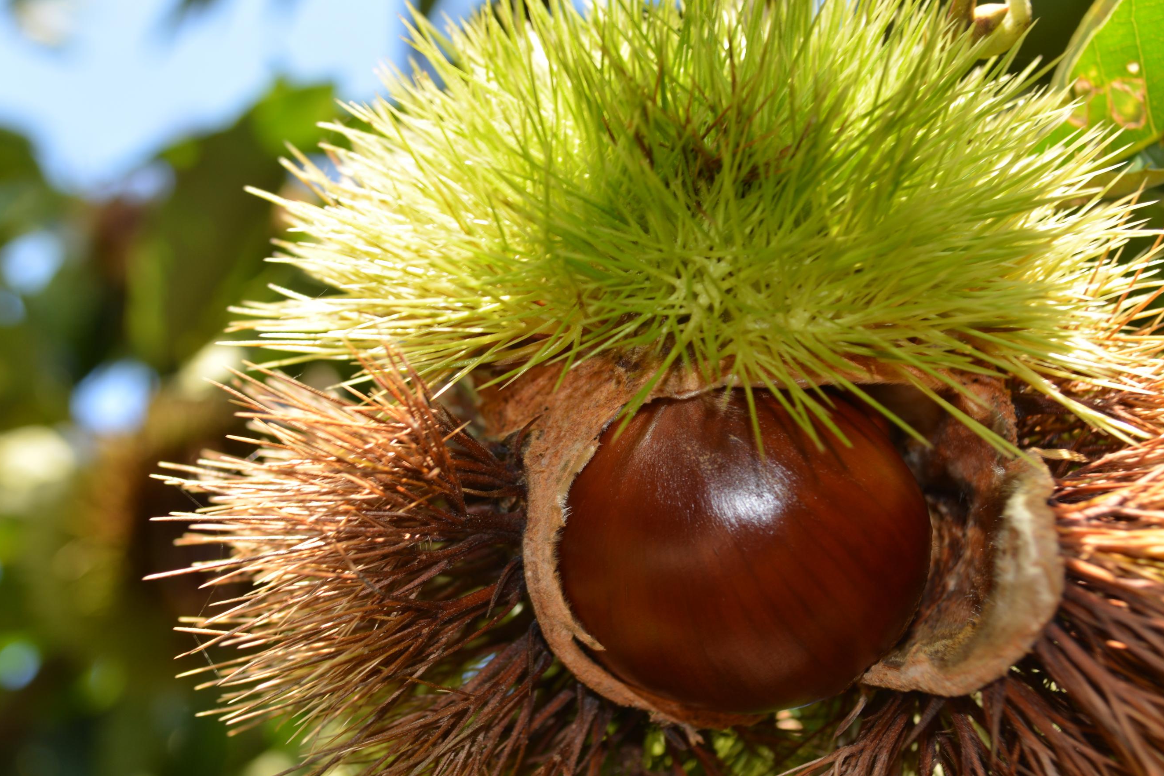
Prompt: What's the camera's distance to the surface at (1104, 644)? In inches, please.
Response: Approximately 4.4 inches.

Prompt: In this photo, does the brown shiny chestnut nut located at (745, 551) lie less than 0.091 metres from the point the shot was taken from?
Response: No.

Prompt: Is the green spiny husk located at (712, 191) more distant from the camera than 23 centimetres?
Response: No.

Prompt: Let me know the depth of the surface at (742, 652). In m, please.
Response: Approximately 0.118 metres.

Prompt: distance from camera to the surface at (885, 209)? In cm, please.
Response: Approximately 11.4 centimetres.

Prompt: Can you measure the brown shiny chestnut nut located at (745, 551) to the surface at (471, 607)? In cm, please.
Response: Approximately 2.5 centimetres.

